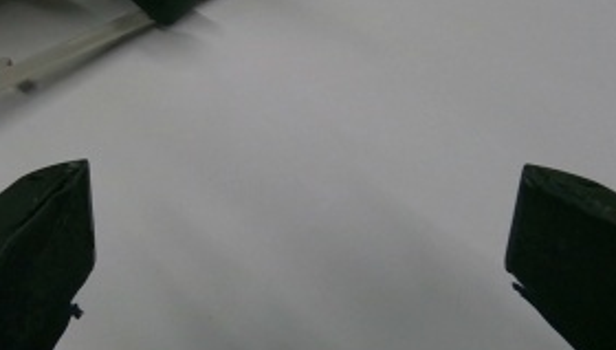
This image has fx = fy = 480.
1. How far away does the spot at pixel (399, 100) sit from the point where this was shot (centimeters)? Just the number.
23
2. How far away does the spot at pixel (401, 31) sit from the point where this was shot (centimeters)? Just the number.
26
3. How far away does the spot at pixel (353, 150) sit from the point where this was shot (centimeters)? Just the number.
21
